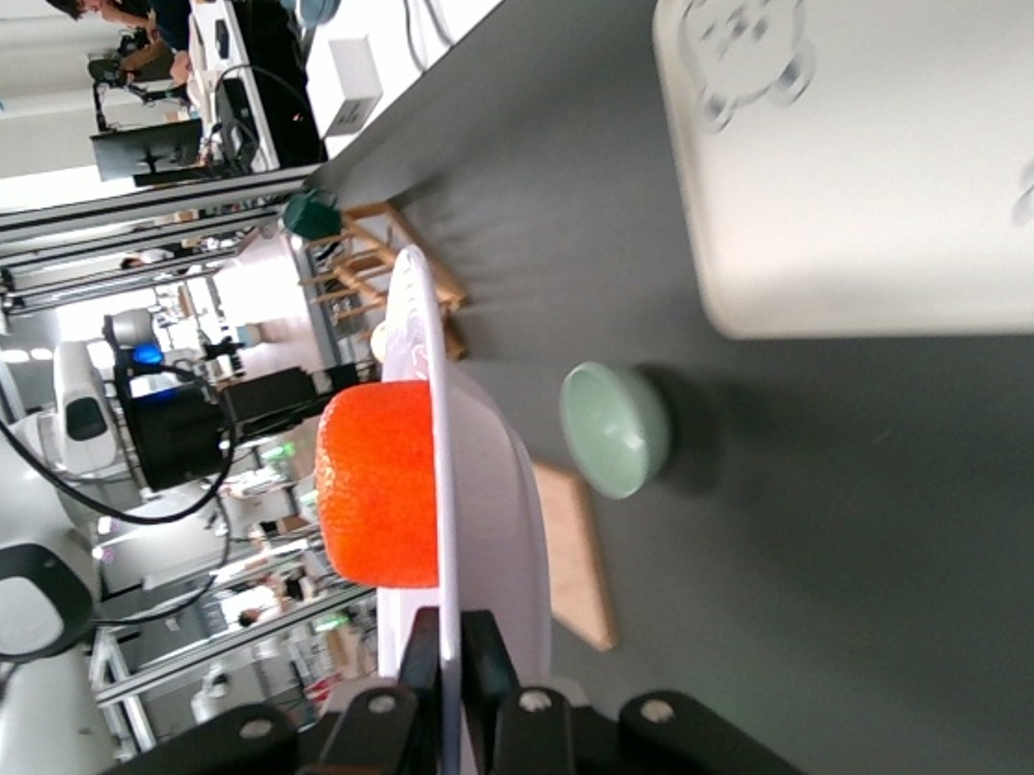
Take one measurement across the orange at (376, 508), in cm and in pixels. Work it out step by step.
Physical size ≈ 5.9 cm
Opposite edges: (370, 384), (381, 586)
Size in the image = √((381 − 370)² + (586 − 384)²) = 202 px
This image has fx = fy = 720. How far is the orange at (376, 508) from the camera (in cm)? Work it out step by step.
Distance = focal length × physical size ÷ size in the image = 720 × 5.9 ÷ 202 = 21.0 cm
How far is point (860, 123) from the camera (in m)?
0.42
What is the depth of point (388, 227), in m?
1.18
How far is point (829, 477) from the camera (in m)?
0.52
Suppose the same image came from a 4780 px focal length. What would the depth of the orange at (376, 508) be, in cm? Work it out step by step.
Distance = focal length × physical size ÷ size in the image = 4780 × 5.9 ÷ 202 = 139.6 cm
